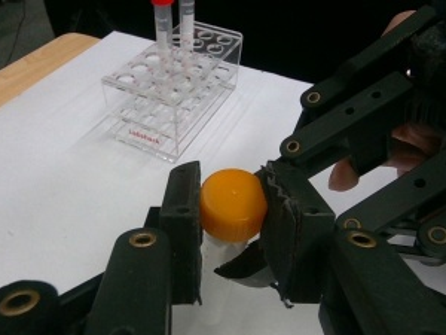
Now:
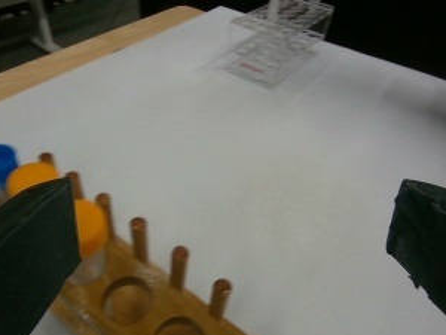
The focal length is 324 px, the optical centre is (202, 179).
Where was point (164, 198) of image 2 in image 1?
out of view
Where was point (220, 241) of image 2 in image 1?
out of view
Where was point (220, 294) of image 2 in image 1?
out of view
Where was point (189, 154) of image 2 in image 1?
hidden
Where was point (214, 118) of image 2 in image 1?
[95, 233]
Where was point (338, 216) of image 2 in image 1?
out of view
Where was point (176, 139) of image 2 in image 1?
hidden
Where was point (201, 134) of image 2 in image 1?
[73, 271]
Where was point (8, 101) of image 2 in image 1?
out of view
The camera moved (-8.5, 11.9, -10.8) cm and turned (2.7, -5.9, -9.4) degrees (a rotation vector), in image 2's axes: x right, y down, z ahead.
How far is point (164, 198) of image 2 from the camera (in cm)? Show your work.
Same point in image 1: out of view, so can't triangulate
Depth by eye ≈ 29.7 cm
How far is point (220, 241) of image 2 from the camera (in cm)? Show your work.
Same point in image 1: out of view, so can't triangulate
Depth by eye ≈ 26.9 cm
